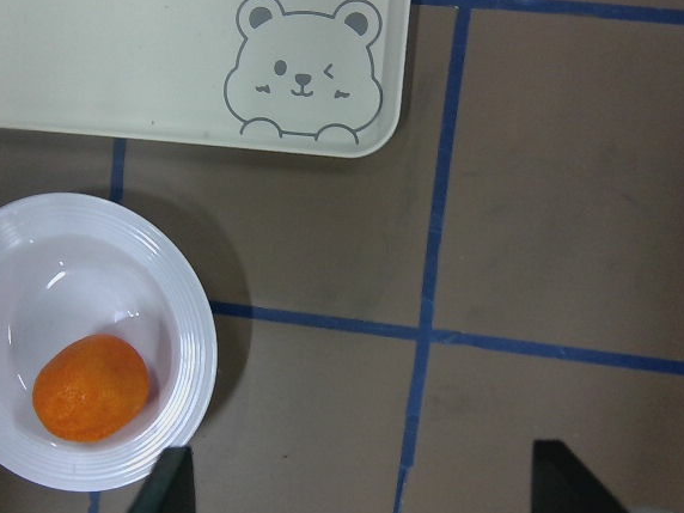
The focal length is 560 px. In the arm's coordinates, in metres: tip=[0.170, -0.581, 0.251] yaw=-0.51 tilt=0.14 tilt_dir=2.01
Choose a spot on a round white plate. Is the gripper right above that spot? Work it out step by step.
Round white plate: pixel (59, 268)
Going straight down, the gripper lands at: (375, 320)
Gap right in the image ~ -0.240 m
Gap up in the image ~ 0.043 m
Image right, in the arm's axes = (cos(yaw), sin(yaw)) = (cos(-0.51), sin(-0.51)) = (0.873, -0.488)
Image up, in the arm's axes = (-sin(yaw), cos(yaw)) = (0.488, 0.873)
Move = gap right * image right + gap up * image up = -0.240 * (0.873, -0.488) + 0.043 * (0.488, 0.873) = (-0.189, 0.155) m
Target = tip + move = (0.170, -0.581) + (-0.189, 0.155) = (-0.019, -0.426) m
Distance to move = sqrt((-0.189)**2 + 0.155**2) = 0.244 m
Lined up (within 0.02 m)? 0.244 >= 0.02, so no
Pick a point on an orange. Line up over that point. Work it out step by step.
Orange: pixel (91, 390)
Going straight down, the gripper lands at: (375, 320)
Gap right in the image ~ -0.194 m
Gap up in the image ~ -0.039 m
Image right, in the arm's axes = (cos(yaw), sin(yaw)) = (cos(-0.51), sin(-0.51)) = (0.873, -0.488)
Image up, in the arm's axes = (-sin(yaw), cos(yaw)) = (0.488, 0.873)
Move = gap right * image right + gap up * image up = -0.194 * (0.873, -0.488) + (-0.039) * (0.488, 0.873) = (-0.188, 0.061) m
Target = tip + move = (0.170, -0.581) + (-0.188, 0.061) = (-0.018, -0.520) m
Distance to move = sqrt((-0.188)**2 + 0.061**2) = 0.198 m
Lined up before moving (within 0.02 m)? 0.198 >= 0.02, so no
